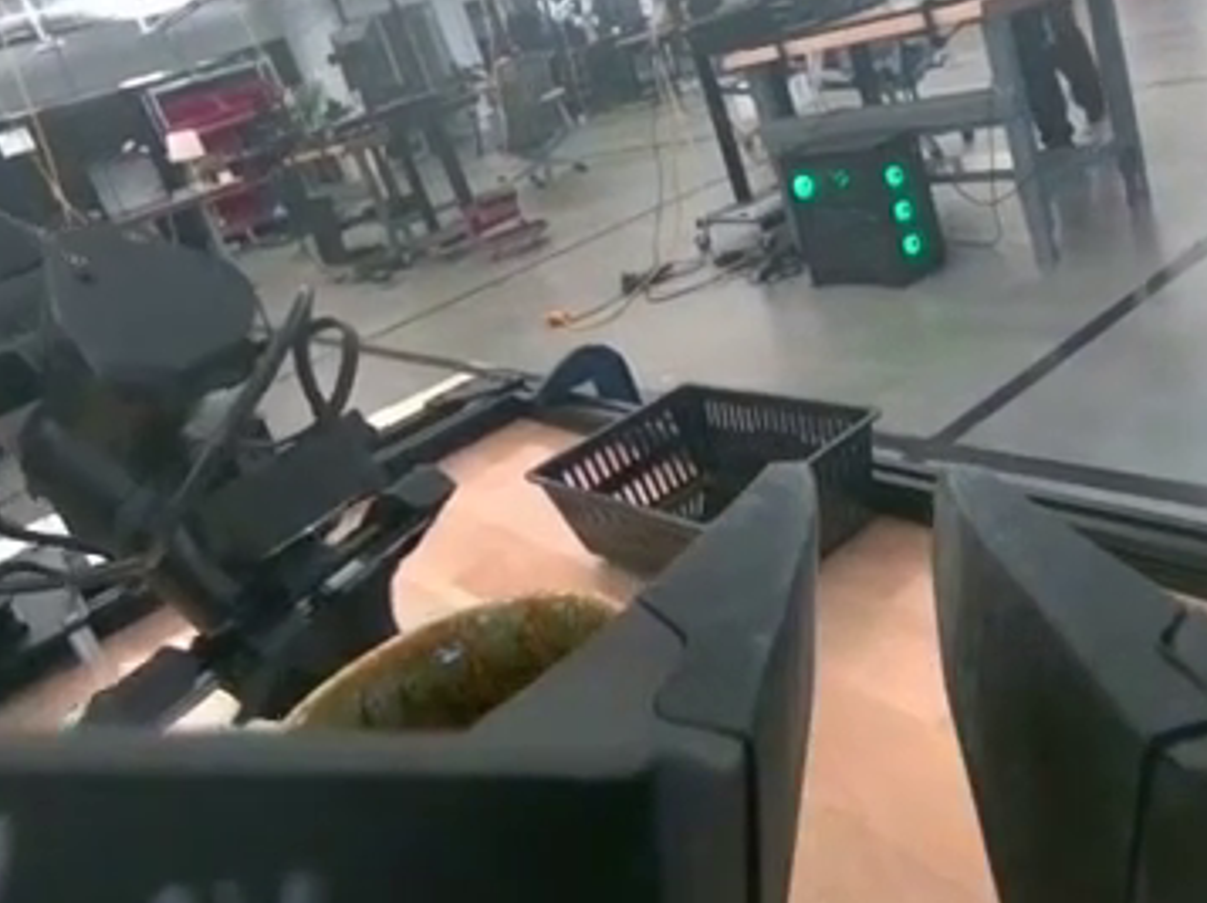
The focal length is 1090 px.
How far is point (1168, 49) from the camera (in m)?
4.05
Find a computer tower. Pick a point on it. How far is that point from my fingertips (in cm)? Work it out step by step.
Where the fingertips would meet: at (866, 527), depth ≈ 10.9 cm
Computer tower: at (853, 180), depth ≈ 382.9 cm
Ahead = object depth − fingertip depth = 382.9 − 10.9 = 372.0 cm
Right of the fingertips ≈ 31.6 cm
Down from the fingertips ≈ -58.1 cm
Distance = √(ahead² + right² + down²) = √(372.0² + 31.6² + (-58.1)²) = 377.8 cm
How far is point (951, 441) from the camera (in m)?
2.63
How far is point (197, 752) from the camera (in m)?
0.04
